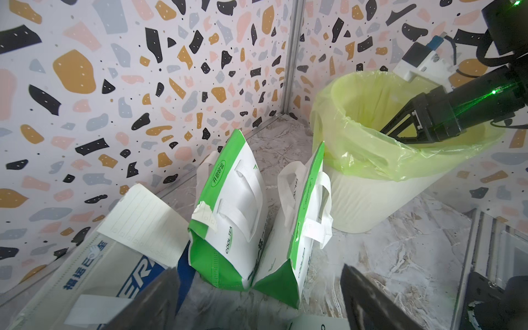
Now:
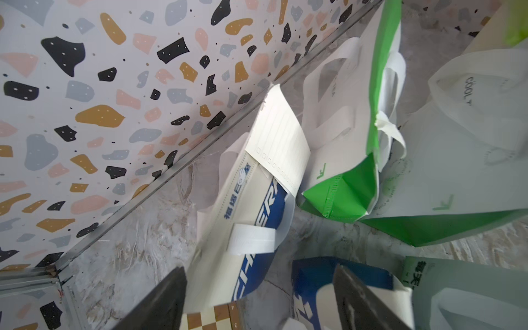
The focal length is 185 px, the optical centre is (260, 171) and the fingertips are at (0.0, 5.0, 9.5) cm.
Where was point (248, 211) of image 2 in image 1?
[104, 282]
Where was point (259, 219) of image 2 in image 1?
[125, 290]
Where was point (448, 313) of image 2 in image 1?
out of view
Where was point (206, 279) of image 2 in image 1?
out of view
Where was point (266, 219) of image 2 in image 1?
[137, 290]
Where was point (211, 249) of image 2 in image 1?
[42, 319]
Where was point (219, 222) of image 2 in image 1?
[54, 293]
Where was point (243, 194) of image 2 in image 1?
[96, 267]
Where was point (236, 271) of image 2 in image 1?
out of view
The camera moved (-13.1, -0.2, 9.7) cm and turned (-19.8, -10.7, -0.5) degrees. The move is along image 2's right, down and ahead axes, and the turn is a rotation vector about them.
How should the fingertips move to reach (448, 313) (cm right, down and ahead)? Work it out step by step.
Same point in image 1: out of view, so can't triangulate
Depth ~ 20.5 cm
Right of the camera ~ 21.0 cm
Down from the camera ~ 14.7 cm
Offset = (right, down, depth) - fingertips = (21.0, 14.7, 20.5) - (0.0, 5.0, 9.5) = (21.0, 9.7, 11.0) cm
If I closed now, would that point be between the fingertips? no
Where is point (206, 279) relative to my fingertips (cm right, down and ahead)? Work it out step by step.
Same point in image 1: out of view, so can't triangulate
Depth ~ 14.4 cm
Right of the camera ~ -4.2 cm
Down from the camera ~ 7.8 cm
Offset = (right, down, depth) - fingertips = (-4.2, 7.8, 14.4) - (0.0, 5.0, 9.5) = (-4.2, 2.8, 4.9) cm
If I closed now, would that point be between the fingertips? no
